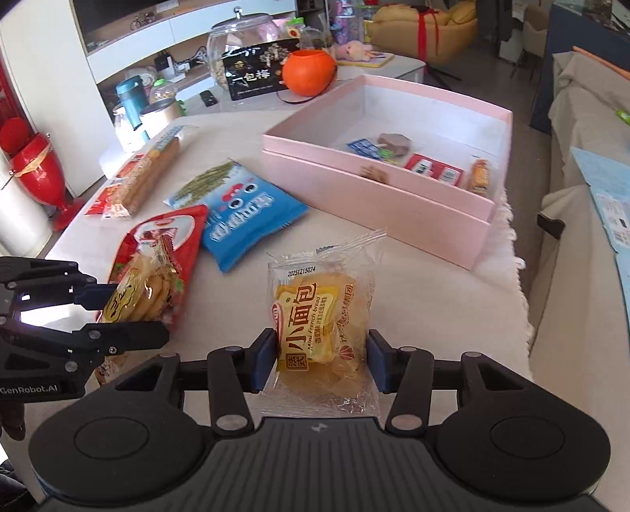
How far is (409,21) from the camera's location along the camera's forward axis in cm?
129.5

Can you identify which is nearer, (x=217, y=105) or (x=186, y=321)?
(x=186, y=321)

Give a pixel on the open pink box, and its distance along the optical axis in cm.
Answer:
[375,204], 22.6 cm

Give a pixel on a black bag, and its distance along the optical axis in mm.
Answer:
(256, 73), 771 mm

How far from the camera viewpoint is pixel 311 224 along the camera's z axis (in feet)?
0.854

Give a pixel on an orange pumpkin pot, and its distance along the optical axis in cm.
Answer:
(309, 71), 67.2 cm

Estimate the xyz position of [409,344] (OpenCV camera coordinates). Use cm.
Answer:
(6.2, 5.8, 18.1)

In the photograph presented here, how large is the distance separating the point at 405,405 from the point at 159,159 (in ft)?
1.272

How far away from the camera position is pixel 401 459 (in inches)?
1.66

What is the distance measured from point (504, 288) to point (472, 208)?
2.82 inches

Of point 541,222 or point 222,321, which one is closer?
point 222,321

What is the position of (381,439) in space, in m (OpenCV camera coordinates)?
(0.013, 0.036, 0.049)

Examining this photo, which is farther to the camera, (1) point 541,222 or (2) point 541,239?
(2) point 541,239

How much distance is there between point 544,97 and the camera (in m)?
1.229

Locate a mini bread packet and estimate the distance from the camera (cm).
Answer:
(319, 315), 12.1 cm

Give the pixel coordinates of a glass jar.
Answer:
(236,41)

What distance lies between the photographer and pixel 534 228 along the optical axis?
35.84 inches

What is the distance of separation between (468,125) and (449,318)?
0.819 feet

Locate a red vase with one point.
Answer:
(35, 172)

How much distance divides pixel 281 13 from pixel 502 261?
2.651 metres

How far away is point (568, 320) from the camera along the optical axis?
0.316 m

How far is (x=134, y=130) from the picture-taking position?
50.7cm

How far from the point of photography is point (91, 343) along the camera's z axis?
0.389ft
